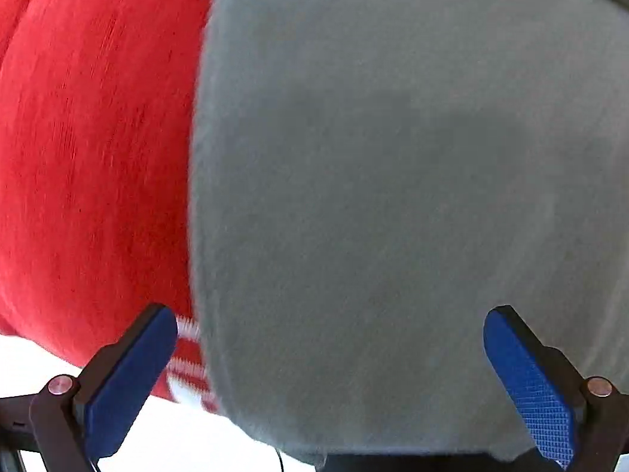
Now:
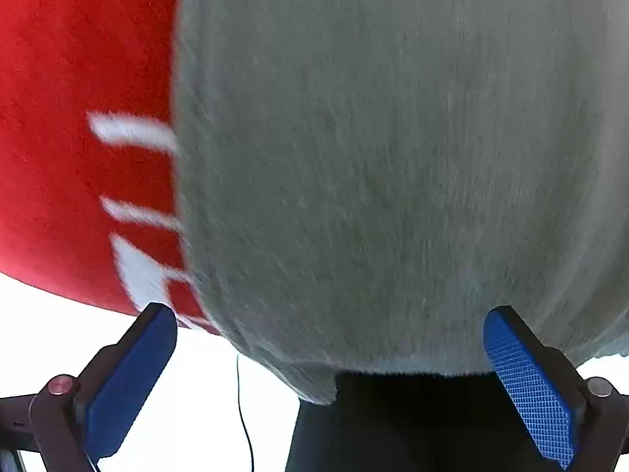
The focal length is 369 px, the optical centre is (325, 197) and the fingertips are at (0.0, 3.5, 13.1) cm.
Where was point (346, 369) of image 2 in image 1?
[336, 452]
